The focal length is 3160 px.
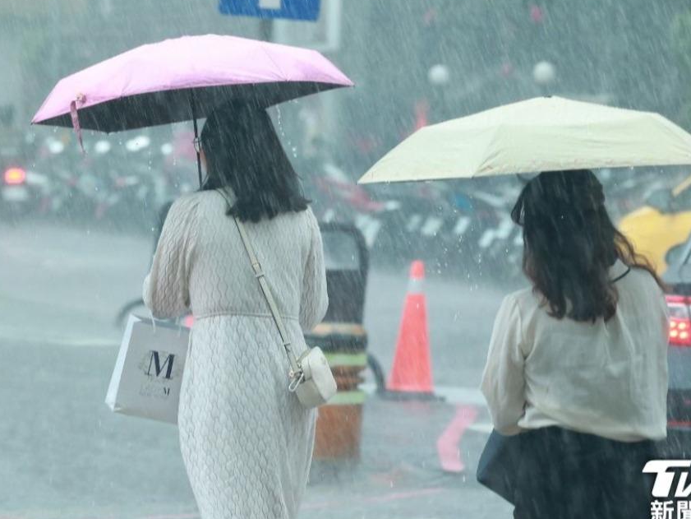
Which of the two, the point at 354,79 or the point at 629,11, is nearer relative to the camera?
the point at 629,11

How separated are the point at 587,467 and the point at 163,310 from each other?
5.15 feet

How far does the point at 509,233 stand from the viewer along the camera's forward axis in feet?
134

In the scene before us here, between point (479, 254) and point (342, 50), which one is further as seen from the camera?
point (342, 50)

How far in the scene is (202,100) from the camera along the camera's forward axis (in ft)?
32.0

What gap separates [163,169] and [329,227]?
3943 cm

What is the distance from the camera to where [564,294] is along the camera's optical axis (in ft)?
25.1

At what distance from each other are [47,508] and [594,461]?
23.9 feet

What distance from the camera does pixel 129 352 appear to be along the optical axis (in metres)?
9.04

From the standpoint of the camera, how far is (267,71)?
8976mm

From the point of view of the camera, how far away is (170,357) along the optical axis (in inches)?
359

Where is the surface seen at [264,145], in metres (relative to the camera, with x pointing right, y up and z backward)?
(-0.22, 0.31, -8.53)

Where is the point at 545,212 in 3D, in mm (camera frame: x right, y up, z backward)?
(492, 115, -7798)

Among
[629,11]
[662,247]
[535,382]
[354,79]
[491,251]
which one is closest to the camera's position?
[535,382]

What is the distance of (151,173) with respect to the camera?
179 ft

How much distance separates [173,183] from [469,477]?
37.6 metres

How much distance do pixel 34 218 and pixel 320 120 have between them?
15.8 m

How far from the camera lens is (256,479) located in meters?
8.53

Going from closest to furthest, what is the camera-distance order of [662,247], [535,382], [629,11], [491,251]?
[535,382] → [662,247] → [491,251] → [629,11]

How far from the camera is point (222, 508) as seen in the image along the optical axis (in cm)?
852

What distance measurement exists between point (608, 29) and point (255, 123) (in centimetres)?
4365

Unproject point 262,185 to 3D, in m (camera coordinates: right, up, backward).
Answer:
(-0.23, 0.20, -8.62)
